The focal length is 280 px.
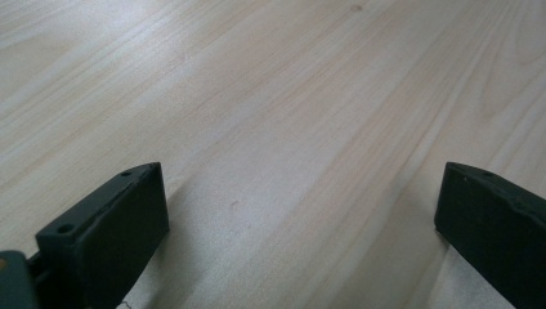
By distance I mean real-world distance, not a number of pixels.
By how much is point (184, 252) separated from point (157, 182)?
0.101 feet

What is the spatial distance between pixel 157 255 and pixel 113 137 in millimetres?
54

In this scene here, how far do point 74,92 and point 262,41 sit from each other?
0.298 ft

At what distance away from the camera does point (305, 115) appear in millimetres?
120

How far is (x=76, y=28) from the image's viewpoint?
144 millimetres

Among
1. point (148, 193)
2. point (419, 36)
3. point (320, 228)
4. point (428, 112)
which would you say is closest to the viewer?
point (148, 193)

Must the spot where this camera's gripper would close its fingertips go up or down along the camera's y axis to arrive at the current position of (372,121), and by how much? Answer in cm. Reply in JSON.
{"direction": "up", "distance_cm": 2.1}

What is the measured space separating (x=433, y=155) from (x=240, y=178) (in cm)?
7.7

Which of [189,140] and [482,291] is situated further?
[189,140]

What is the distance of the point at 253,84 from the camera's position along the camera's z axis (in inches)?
5.06

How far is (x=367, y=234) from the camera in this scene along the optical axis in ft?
0.318

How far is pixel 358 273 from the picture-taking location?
9.1 cm

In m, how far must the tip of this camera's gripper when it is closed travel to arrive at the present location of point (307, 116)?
0.025

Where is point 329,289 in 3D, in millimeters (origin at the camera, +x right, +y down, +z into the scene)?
(18, 43, 89)

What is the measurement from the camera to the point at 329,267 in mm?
92

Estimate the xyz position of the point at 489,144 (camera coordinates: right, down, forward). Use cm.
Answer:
(8.7, -0.4, 11.1)

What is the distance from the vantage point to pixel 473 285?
0.086 metres

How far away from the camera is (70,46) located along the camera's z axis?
0.138 meters

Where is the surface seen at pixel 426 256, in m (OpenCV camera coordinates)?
(0.051, 0.034, 0.093)

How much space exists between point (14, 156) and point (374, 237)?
144 millimetres

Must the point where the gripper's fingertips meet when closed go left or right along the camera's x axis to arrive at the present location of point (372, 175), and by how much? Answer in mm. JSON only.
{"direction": "right", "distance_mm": 28}

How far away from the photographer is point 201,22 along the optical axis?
0.146 m

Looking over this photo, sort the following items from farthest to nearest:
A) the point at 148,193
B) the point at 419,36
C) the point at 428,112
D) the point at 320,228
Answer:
the point at 419,36 > the point at 428,112 > the point at 320,228 > the point at 148,193

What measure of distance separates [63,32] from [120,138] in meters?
0.076

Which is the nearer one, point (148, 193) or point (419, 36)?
point (148, 193)

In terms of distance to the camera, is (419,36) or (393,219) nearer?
(393,219)

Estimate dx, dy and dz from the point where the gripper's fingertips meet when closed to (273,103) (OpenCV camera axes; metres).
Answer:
(-0.009, -0.030, 0.010)
